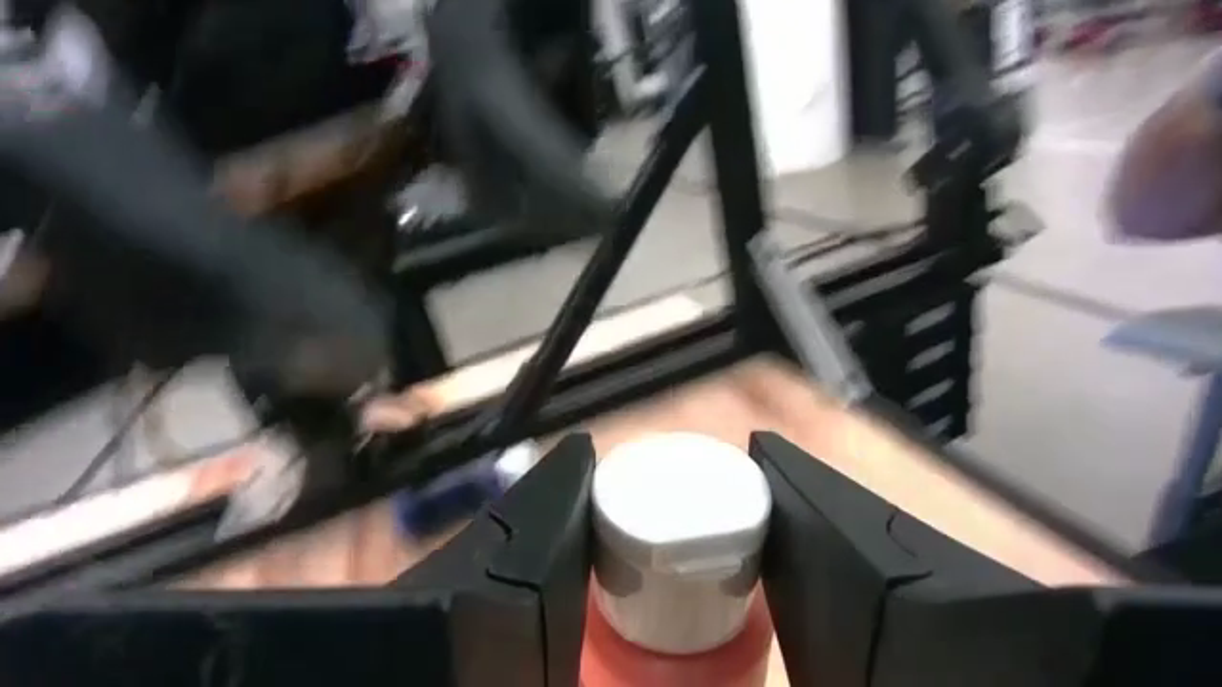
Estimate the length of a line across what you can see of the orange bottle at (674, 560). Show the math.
Real size ≈ 2.2 cm
Endpoints: (596, 560), (758, 560)
Size in pixels = 758 − 596 = 162 px
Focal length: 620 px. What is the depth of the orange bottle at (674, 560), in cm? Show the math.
Distance = focal length × real size ÷ size in pixels = 620 × 2.2 ÷ 162 = 8.4 cm
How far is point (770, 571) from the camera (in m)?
0.09
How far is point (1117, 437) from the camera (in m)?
1.32
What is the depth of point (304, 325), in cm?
9.8
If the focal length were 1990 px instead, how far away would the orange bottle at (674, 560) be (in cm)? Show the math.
Distance = focal length × real size ÷ size in pixels = 1990 × 2.2 ÷ 162 = 27.0 cm
